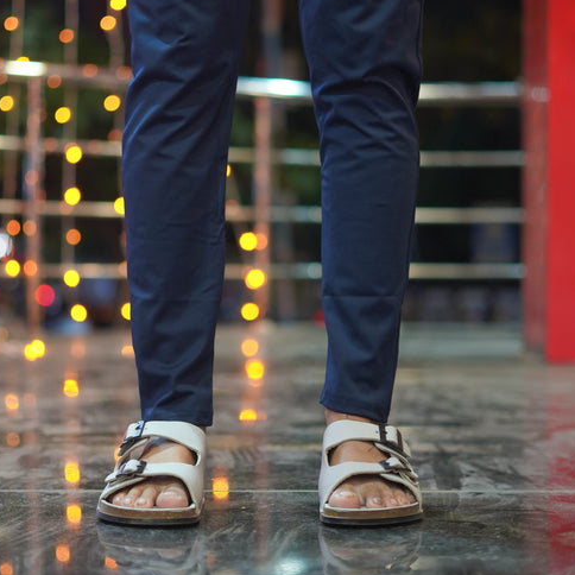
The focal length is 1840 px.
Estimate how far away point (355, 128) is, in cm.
224.1
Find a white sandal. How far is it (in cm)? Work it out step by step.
Location: (152, 469)
Endpoints: (120, 523), (191, 424)
Apparent span = √((191 - 120)² + (523 - 424)²) = 122 px
True span ≈ 14.1 cm
Depth = focal length · true span / apparent span = 1840 · 14.1 / 122 = 212.7 cm
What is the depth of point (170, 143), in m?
2.235
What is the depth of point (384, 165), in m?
2.229
